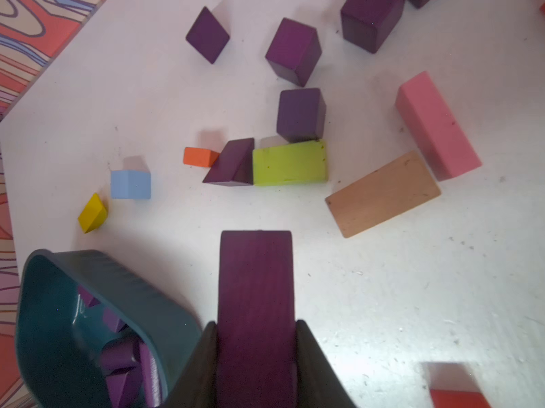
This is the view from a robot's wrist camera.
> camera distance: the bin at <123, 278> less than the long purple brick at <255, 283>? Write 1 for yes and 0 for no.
0
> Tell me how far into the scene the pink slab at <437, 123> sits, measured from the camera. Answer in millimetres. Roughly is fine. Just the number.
144
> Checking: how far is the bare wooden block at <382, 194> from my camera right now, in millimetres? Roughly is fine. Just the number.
154
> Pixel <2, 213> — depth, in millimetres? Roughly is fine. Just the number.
433
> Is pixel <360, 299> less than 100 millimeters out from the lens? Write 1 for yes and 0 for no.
0
